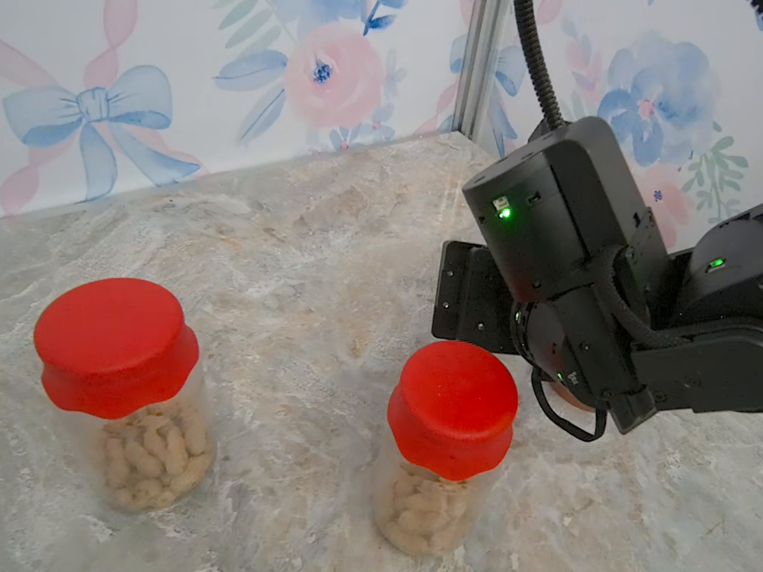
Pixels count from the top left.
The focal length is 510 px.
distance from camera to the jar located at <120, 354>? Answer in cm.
24.2 centimetres
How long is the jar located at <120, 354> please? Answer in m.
0.130 metres
